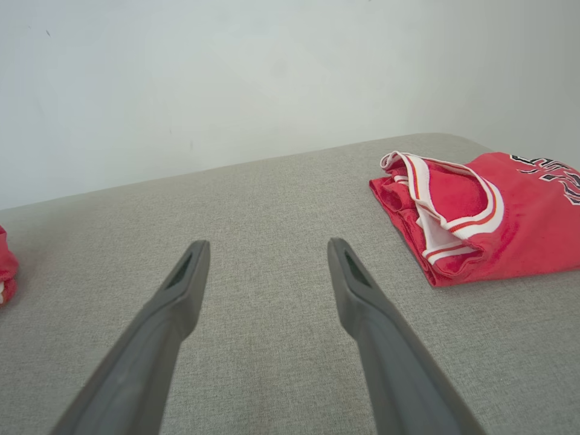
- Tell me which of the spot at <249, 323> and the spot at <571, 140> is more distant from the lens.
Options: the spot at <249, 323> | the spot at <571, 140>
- the spot at <571, 140>
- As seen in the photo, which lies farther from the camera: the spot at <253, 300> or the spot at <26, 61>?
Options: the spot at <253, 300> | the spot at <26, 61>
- the spot at <26, 61>
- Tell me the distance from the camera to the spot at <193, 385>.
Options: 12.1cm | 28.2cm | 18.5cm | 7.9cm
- 18.5cm
